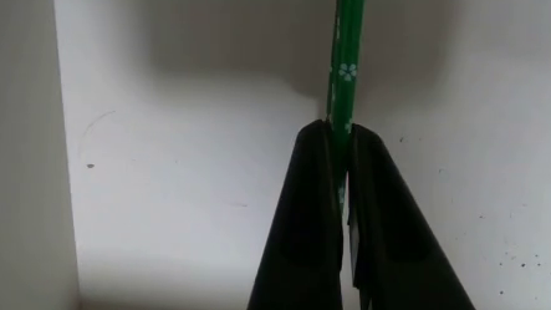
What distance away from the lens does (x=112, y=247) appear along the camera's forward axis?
0.184 metres

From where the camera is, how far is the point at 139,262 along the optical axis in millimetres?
188

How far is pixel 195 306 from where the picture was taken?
0.200 m

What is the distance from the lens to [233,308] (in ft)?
0.654

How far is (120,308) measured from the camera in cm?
20.3

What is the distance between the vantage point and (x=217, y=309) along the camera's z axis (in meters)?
0.200

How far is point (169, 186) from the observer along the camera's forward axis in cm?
16.6

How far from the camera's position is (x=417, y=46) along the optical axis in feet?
0.425

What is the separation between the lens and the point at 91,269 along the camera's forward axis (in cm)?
19.2
